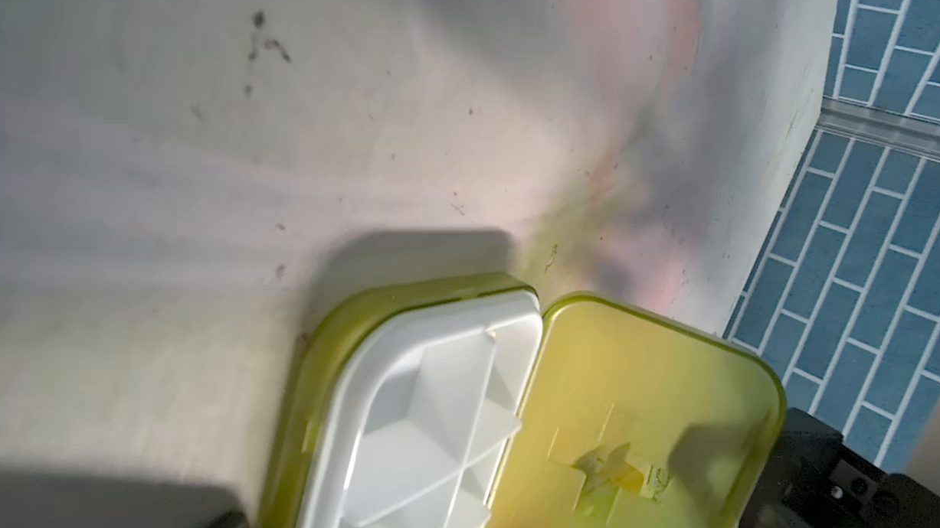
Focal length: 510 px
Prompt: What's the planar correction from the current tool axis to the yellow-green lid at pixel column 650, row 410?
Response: Right: 4.4 cm / down: 2.7 cm.

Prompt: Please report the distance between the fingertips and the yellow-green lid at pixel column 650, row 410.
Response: Approx. 7.2 cm.

